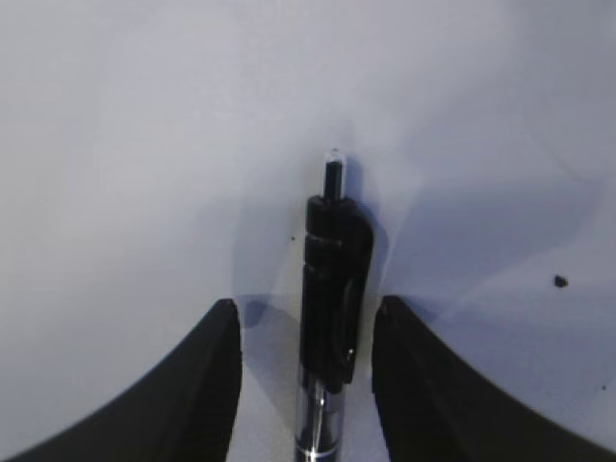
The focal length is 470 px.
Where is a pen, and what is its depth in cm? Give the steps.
Position in the image: (327, 318)
Edge pixels: (302, 305), (361, 308)
Size in the image = sqrt((361 - 302)**2 + (308 - 305)**2) = 59 px
Real size ~ 1.5 cm
Distance from the camera = focal length * real size / size in the image = 470 * 1.5 / 59 = 11.9 cm
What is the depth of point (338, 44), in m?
0.106
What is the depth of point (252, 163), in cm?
11.7
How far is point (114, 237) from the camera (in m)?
0.129
